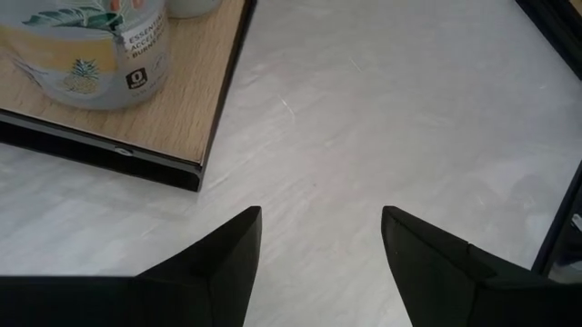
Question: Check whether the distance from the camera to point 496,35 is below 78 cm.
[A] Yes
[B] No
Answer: A

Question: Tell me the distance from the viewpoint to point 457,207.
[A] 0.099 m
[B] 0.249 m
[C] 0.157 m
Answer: B

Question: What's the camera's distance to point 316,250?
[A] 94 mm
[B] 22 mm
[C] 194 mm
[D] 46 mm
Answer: C

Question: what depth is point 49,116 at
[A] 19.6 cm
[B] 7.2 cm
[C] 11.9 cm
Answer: C

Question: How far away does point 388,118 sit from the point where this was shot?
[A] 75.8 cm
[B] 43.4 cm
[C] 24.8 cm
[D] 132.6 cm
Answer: C

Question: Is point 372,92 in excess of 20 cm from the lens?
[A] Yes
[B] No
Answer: A

